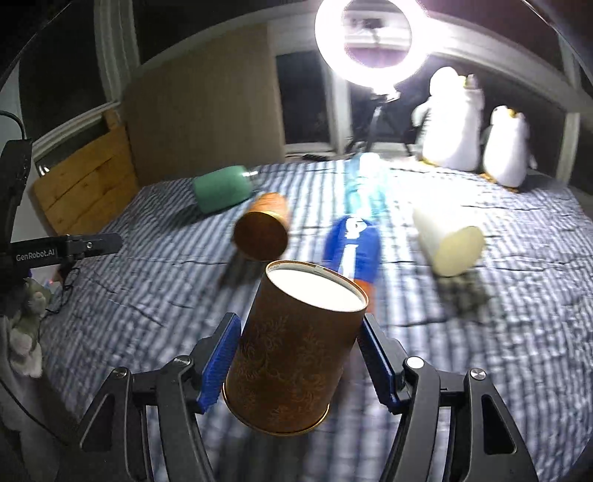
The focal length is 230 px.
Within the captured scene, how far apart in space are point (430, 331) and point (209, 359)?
206 millimetres

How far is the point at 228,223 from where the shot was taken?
0.383m

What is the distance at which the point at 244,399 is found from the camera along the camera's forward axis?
9.8 cm

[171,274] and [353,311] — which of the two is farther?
[171,274]

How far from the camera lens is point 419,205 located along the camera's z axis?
10.19 inches

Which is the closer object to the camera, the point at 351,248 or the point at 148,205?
the point at 351,248

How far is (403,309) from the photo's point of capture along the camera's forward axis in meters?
0.216

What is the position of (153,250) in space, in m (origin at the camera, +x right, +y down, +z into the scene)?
(-0.263, -0.012, 0.359)

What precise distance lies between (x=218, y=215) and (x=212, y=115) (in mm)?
325

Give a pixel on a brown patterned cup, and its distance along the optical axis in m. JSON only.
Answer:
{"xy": [293, 356], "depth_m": 0.088}

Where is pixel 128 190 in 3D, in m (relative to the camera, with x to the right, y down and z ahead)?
(-0.601, -0.235, 0.624)

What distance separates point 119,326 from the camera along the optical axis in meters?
0.242

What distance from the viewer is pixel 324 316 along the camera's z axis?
87 mm

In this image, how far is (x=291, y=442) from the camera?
13.9 centimetres

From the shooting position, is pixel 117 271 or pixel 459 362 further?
pixel 117 271

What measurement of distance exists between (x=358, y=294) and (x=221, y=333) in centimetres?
7.1

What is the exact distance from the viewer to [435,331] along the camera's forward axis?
19.0 centimetres

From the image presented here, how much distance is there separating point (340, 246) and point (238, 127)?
479 millimetres
